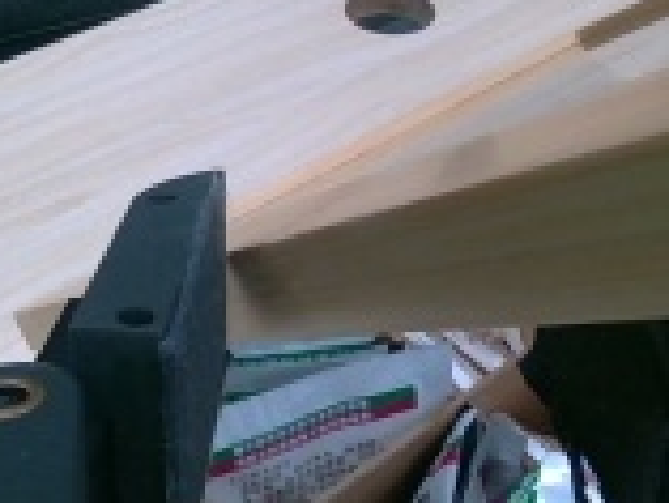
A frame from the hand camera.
### the depth at point (219, 87), in centimeters? Digits only.
45.4

### Which one is more distant from the lens: point (355, 432) or point (49, 249)?
point (49, 249)

### Which sits closer to the camera, point (168, 368) or point (517, 36), in this frame?
point (168, 368)

### Distance from camera to point (517, 411) minus distance to point (78, 394): what is it, in centimeters? Digits only.
18.4

